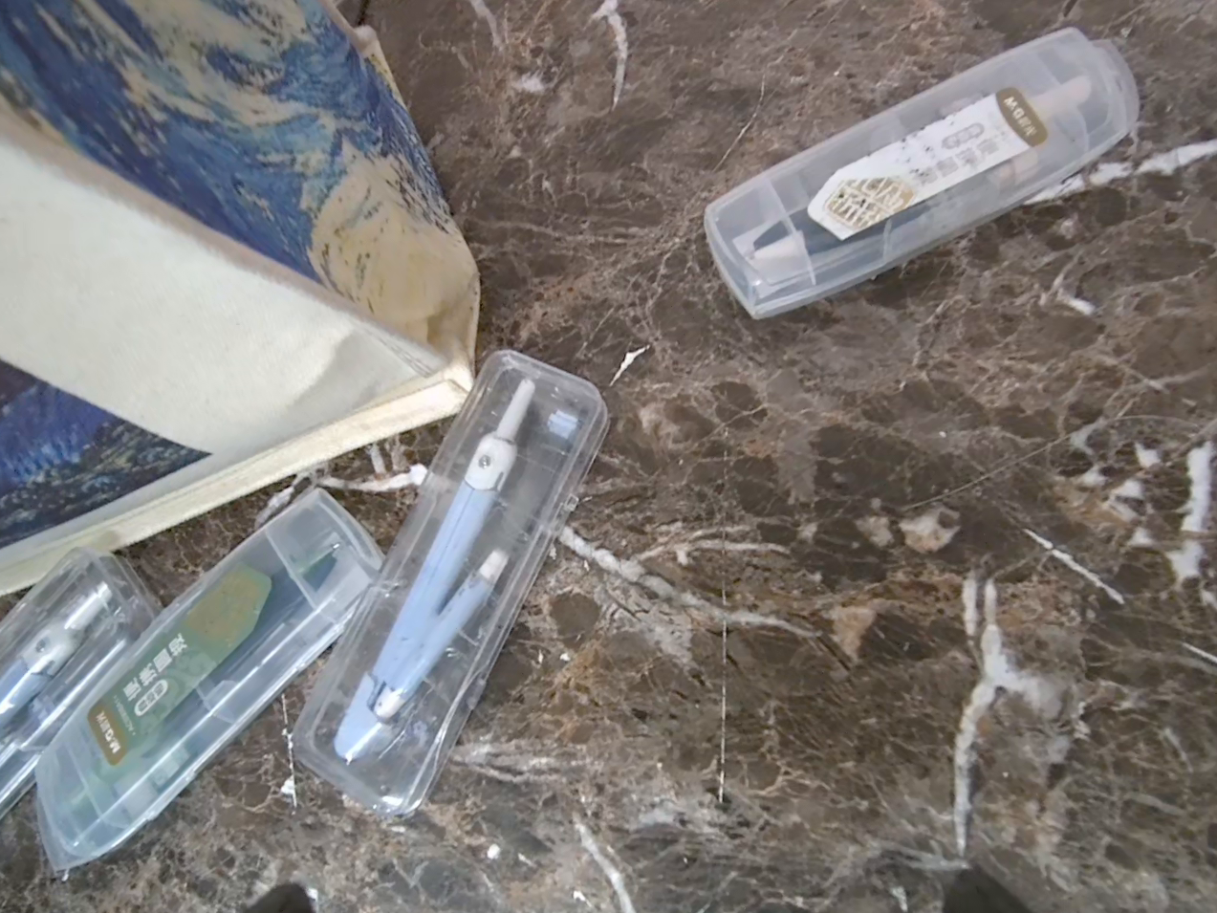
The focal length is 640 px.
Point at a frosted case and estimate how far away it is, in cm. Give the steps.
Pixel: (263, 612)
Edge pixels: (145, 634), (240, 730)
Span in the image = sqrt((240 - 145)**2 + (730 - 634)**2) = 135 px
Real span ~ 4.3 cm
Depth = focal length * real span / span in the image = 640 * 4.3 / 135 = 20.4 cm
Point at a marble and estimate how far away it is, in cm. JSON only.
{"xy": [1079, 529], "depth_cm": 18.5}
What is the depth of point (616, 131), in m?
0.247
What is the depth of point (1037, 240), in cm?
20.7
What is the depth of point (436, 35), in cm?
27.6
